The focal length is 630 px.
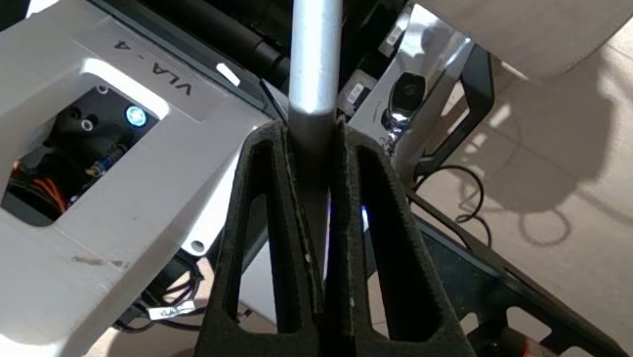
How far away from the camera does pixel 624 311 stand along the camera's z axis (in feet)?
3.879

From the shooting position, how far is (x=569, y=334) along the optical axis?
45.4 cm

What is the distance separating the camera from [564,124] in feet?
3.397

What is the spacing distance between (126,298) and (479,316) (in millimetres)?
253

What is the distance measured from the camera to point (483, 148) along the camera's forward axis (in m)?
1.098

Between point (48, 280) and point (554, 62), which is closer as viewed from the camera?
point (554, 62)

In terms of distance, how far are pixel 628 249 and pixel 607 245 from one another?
3.3cm

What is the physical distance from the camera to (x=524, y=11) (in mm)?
209

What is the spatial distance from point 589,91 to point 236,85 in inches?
28.77

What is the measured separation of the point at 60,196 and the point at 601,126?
84.6 cm

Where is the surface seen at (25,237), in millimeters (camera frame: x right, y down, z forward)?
(-128, 26, 268)

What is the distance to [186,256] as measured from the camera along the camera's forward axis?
508 mm

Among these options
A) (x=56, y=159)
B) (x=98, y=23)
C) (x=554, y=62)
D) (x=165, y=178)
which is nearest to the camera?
(x=554, y=62)

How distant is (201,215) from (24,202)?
143 millimetres

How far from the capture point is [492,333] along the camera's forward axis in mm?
457

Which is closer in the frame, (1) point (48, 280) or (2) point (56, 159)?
(1) point (48, 280)

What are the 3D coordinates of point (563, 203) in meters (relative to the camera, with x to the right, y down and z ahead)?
(0.411, 0.042, 1.105)

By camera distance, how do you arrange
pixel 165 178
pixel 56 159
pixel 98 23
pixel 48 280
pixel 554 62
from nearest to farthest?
pixel 554 62 → pixel 48 280 → pixel 165 178 → pixel 98 23 → pixel 56 159

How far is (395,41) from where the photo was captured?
857mm

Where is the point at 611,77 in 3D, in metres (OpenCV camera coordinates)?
(0.435, -0.150, 0.976)

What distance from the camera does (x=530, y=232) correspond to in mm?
1153

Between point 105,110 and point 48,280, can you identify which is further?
point 105,110

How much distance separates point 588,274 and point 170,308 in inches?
34.34
